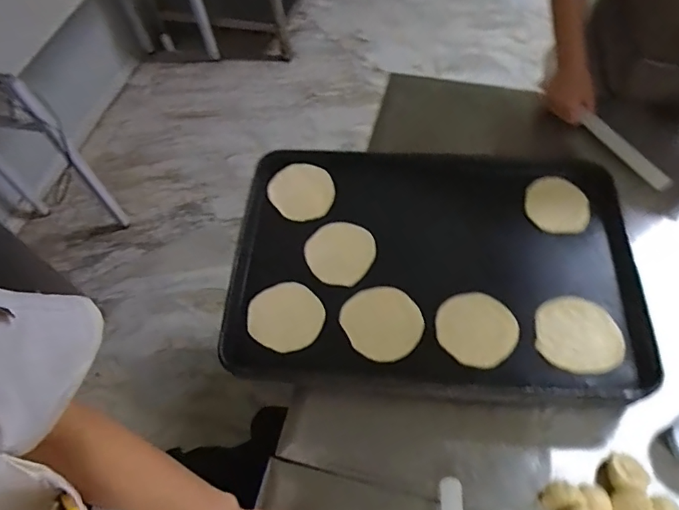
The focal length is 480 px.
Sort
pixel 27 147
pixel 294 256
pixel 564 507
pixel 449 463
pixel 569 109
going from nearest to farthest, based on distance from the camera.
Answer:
pixel 564 507 → pixel 449 463 → pixel 294 256 → pixel 569 109 → pixel 27 147

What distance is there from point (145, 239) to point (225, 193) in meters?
0.32

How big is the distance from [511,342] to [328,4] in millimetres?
2123

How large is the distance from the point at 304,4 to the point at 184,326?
158.6cm

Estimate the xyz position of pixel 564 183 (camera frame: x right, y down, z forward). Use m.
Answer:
(0.370, -0.118, 0.796)

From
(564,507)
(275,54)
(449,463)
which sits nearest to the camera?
(564,507)

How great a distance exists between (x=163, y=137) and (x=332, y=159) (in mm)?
1199

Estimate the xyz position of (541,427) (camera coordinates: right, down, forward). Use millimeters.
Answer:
(274, 234, 658)

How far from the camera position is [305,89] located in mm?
1905

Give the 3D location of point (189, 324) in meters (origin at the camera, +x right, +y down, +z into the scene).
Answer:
(-0.455, 0.209, 1.465)

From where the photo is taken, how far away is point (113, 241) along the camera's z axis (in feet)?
5.33

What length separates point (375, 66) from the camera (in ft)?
6.87

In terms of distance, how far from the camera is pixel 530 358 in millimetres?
664

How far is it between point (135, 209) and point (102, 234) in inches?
6.05

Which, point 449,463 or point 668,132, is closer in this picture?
point 449,463

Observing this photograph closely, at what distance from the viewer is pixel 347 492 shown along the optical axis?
2.139 ft

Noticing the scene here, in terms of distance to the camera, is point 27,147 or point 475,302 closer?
point 475,302

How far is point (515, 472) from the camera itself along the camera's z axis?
0.64 meters

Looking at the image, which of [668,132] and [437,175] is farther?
[668,132]

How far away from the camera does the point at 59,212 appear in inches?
65.87

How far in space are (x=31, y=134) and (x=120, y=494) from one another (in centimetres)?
121.0

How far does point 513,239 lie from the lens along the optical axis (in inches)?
30.41

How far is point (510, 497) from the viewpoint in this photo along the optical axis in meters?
0.62
